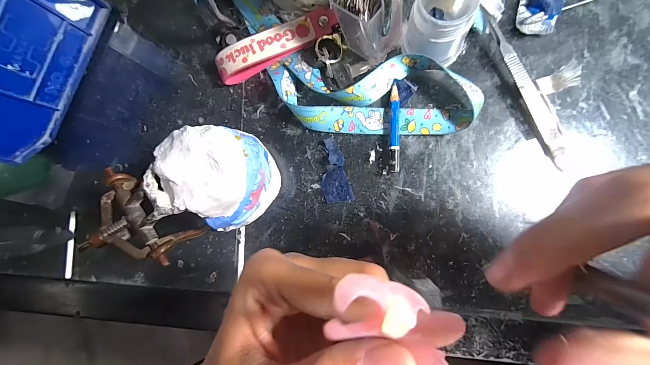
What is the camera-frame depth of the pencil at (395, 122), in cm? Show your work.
Edges: (395, 82), (393, 172)
Real size across the view ≈ 6.9 cm
Size in the image = √((395 - 393)² + (172 - 82)²) = 90 px
Focal length ≈ 270 px
Distance from the camera = focal length × real size / size in the image = 270 × 6.9 / 90 = 20.7 cm
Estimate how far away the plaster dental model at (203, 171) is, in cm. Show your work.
Edges: (142, 178), (281, 178)
Real size across the view ≈ 10.0 cm
Size in the image = 281 - 142 = 139 px
Distance from the camera = focal length × real size / size in the image = 270 × 10.0 / 139 = 19.4 cm
